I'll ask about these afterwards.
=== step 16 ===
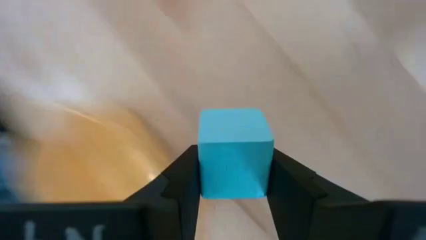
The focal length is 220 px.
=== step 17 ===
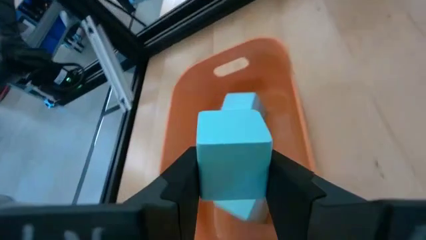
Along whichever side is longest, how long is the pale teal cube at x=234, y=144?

1.6 inches

